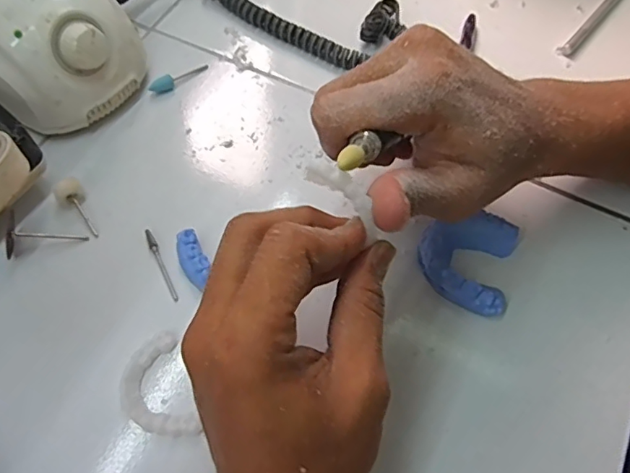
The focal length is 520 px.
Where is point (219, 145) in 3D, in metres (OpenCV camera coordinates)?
(-0.068, -0.063, 0.358)

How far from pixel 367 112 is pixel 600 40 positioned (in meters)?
0.298

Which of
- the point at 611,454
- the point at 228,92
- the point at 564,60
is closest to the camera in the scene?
the point at 611,454

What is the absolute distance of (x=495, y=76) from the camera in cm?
26.8

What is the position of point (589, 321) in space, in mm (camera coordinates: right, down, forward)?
(158, 50, 321)

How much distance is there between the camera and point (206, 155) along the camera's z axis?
0.353m

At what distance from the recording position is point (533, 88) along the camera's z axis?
296 mm

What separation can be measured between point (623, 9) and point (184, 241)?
1.345ft

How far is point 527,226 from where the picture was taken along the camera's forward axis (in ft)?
1.144

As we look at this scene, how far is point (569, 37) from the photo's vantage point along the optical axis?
0.434 m

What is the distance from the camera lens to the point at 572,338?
1.032ft

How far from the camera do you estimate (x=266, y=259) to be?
19.6 cm

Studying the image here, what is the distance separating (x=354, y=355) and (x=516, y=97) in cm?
15.6

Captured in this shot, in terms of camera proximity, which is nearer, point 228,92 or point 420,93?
point 420,93

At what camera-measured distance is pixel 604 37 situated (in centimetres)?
43.8

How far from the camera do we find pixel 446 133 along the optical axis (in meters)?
0.249

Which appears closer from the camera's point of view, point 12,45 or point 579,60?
point 12,45

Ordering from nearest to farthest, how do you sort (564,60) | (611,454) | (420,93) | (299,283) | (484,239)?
(299,283) < (420,93) < (611,454) < (484,239) < (564,60)

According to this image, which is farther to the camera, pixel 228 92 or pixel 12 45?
pixel 228 92

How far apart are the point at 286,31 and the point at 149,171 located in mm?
161

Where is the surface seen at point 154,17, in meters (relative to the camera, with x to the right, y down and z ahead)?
(-0.134, -0.181, 0.420)

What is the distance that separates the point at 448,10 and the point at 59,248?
36.3cm

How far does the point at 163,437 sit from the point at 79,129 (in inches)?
8.62
